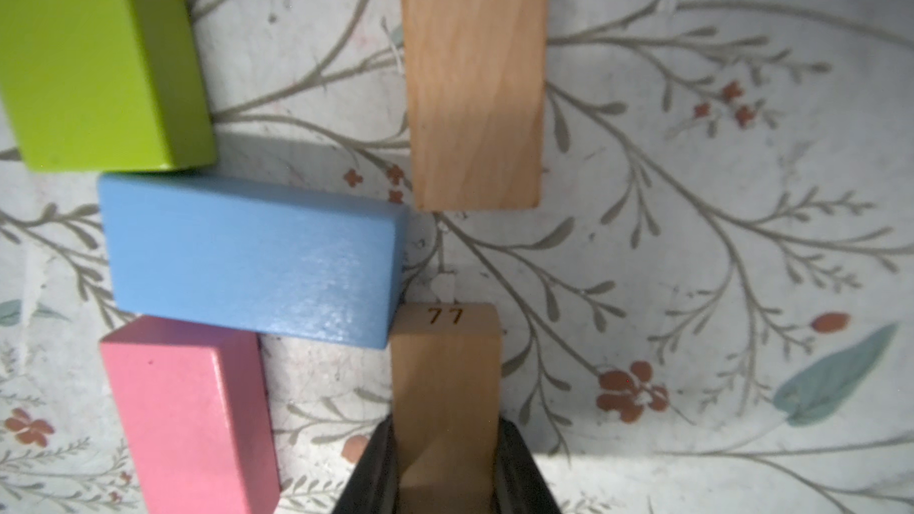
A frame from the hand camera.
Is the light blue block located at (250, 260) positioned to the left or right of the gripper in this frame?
Left
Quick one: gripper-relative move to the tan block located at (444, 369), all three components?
Left: 0.002 m, up: 0.031 m and back: 0.007 m
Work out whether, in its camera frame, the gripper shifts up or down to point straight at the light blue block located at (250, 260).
Up
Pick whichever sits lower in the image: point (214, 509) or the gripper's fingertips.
Point (214, 509)
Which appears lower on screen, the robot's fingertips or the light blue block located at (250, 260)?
The robot's fingertips
